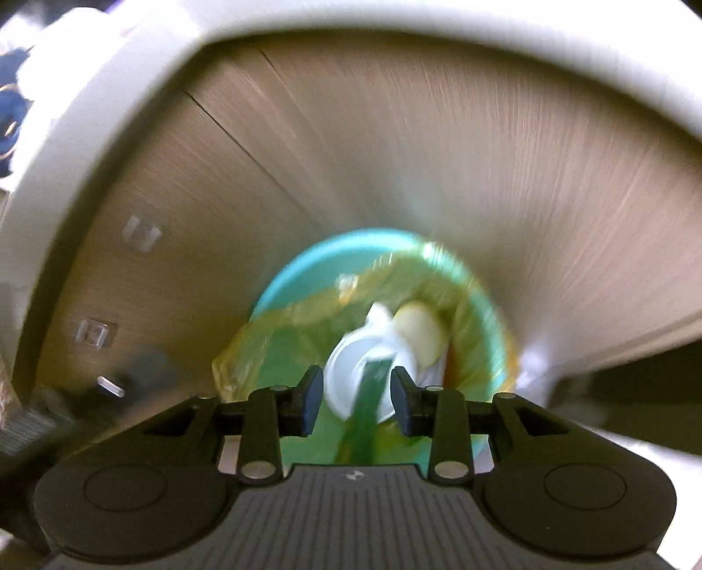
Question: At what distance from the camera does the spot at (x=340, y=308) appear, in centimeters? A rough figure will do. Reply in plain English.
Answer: From where the picture was taken, the spot at (x=340, y=308) is about 41cm away.

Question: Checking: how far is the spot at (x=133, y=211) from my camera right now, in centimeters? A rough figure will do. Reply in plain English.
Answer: The range from the camera to the spot at (x=133, y=211) is 22cm.

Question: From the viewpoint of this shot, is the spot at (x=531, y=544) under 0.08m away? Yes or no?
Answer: yes

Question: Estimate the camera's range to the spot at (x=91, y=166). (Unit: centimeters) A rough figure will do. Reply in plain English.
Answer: Measured from the camera, the spot at (x=91, y=166) is 16cm away.

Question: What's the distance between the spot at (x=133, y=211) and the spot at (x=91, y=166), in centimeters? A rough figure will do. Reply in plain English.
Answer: Going straight from the spot at (x=133, y=211) to the spot at (x=91, y=166) covers 6cm.

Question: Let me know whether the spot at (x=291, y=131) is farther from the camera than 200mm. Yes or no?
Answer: yes

